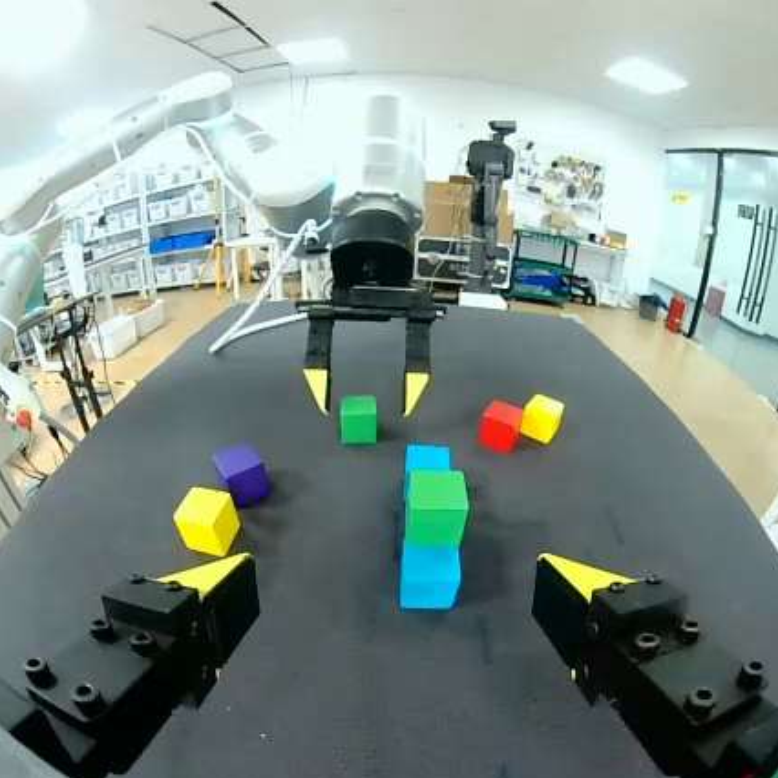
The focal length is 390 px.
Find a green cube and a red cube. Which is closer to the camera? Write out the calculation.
Green cube: at (437, 501), depth ≈ 19.0 cm
Red cube: at (501, 419), depth ≈ 32.3 cm
Depths: 19.0 < 32.3
Answer: green cube
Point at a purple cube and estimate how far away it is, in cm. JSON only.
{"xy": [238, 464], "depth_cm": 24.7}
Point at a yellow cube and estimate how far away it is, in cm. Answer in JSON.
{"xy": [205, 515], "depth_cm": 20.4}
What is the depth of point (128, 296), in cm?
363.7
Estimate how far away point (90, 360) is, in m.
2.150
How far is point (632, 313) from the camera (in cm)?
393.5
